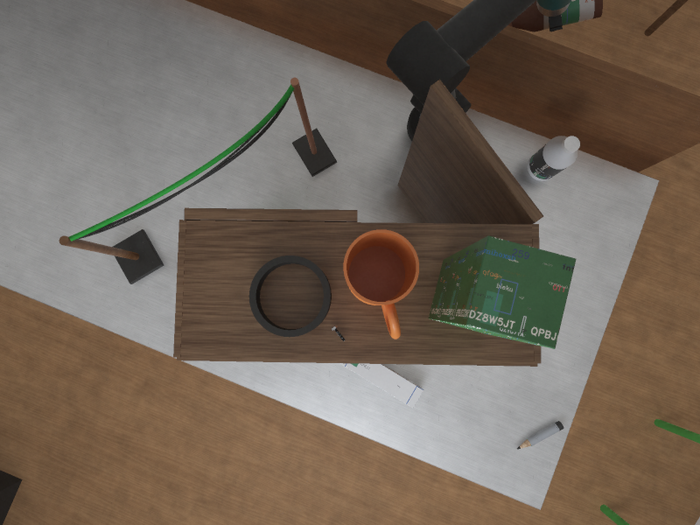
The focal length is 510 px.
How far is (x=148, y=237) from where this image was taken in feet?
3.673

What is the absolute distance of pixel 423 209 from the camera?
1047mm

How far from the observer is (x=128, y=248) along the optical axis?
43.58 inches

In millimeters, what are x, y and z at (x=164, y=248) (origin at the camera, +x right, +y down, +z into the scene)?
(-406, -32, 1121)

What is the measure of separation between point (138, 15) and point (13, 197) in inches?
19.58

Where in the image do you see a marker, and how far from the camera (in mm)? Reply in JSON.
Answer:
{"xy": [542, 435], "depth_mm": 1059}

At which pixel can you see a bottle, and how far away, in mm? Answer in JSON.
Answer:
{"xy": [553, 157], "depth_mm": 1003}

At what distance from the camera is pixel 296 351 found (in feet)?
1.935

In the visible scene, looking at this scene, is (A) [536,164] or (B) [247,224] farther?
(A) [536,164]

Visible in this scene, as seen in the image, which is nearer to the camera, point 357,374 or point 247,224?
point 247,224

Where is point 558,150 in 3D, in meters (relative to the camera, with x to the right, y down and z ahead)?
(0.404, -0.216, 0.989)

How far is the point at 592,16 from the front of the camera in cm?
102.1

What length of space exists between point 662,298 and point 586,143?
1063mm

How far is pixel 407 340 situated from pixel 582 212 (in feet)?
2.343

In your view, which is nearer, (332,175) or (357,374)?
(357,374)

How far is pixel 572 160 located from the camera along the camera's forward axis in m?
1.003

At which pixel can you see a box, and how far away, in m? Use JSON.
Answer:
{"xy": [388, 381], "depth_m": 1.054}

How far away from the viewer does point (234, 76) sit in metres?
1.152

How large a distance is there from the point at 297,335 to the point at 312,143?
577mm

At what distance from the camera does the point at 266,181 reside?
3.709 ft
